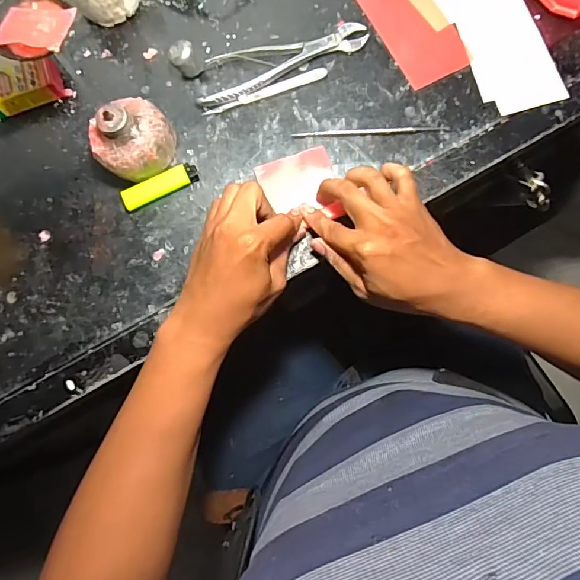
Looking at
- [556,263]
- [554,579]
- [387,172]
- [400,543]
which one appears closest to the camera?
[554,579]

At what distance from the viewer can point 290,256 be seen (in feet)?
1.458

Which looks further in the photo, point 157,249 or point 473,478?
point 157,249

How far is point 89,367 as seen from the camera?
44.6 cm

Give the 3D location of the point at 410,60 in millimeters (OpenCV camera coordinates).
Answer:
(130, -249, 458)

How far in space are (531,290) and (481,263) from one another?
0.045 meters

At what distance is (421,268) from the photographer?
1.232 feet

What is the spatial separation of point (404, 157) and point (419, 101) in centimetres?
6.6

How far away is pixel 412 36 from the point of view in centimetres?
46.1

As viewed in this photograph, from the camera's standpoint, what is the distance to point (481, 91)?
1.472 feet

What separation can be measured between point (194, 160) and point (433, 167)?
245 millimetres

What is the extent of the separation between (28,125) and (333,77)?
1.081 ft

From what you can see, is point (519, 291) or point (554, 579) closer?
point (554, 579)

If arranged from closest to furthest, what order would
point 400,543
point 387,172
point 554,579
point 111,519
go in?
point 554,579, point 400,543, point 111,519, point 387,172

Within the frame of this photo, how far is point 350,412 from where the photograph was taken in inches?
17.17

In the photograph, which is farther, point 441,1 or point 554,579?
point 441,1

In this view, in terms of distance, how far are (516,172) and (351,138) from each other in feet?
0.723

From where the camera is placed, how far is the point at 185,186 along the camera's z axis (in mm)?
456

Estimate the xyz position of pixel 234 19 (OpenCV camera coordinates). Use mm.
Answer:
(-61, -305, 479)

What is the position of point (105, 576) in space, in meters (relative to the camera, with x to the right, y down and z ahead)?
(-0.122, 0.187, 0.340)

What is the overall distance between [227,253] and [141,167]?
0.443 feet

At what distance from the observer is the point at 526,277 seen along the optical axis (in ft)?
1.261

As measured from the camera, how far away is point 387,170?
0.390 metres
